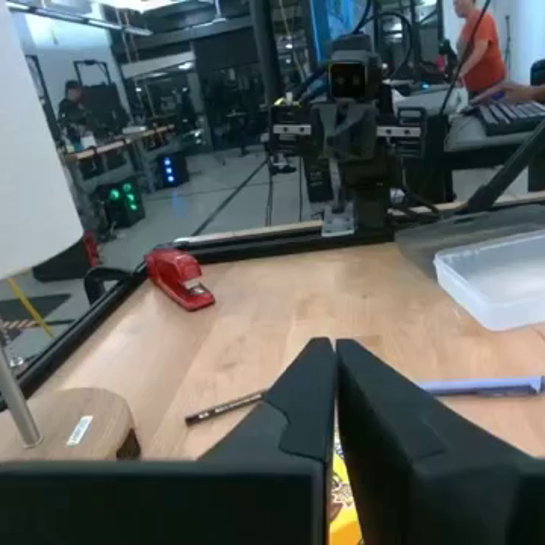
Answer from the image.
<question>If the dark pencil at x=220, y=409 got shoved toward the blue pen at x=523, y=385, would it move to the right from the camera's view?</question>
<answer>yes</answer>
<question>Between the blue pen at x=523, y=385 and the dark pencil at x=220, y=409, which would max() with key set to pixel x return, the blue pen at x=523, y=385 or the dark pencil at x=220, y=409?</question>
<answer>the blue pen</answer>
